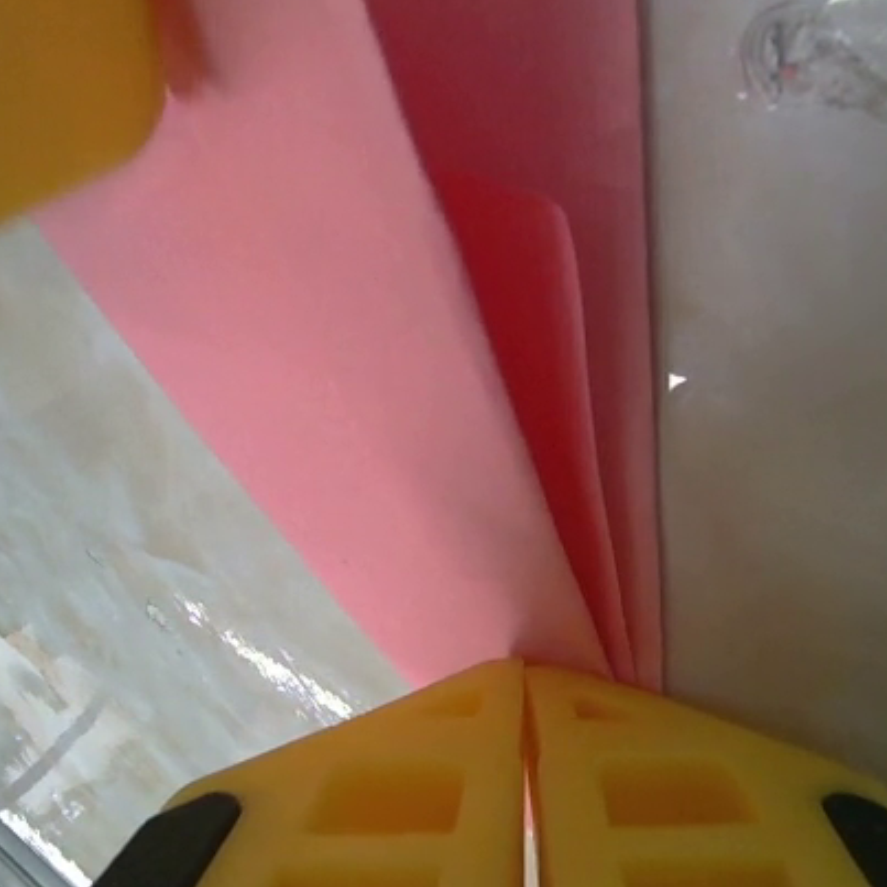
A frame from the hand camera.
Distance from the claw tips to the paper located at (335, 344) is estimated at 1.7 inches.
